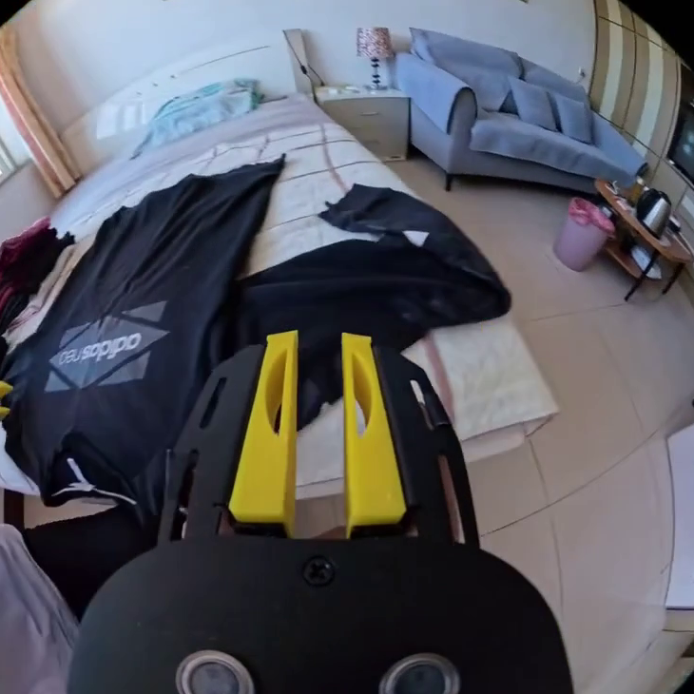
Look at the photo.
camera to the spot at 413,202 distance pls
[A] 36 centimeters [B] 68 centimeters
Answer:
A
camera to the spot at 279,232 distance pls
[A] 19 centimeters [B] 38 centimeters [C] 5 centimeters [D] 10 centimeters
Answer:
B
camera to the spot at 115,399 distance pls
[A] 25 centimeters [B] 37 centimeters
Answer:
A
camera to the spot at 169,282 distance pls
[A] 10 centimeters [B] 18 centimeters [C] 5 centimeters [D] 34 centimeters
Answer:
D
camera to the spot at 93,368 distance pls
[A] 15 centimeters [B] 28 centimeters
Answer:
B
